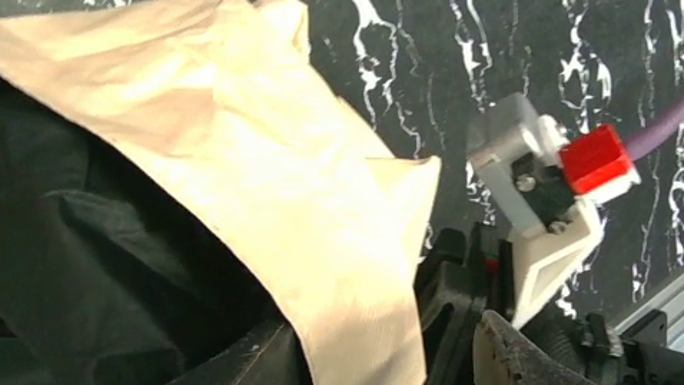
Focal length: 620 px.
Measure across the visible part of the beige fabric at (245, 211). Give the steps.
Real size ≈ 13.3 cm
Opposite edges: (9, 18), (421, 354)
Apparent size = √((421 - 9)² + (354 - 18)²) = 532 px
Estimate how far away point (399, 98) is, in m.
0.308
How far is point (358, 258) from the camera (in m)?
0.144
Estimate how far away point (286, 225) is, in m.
0.133
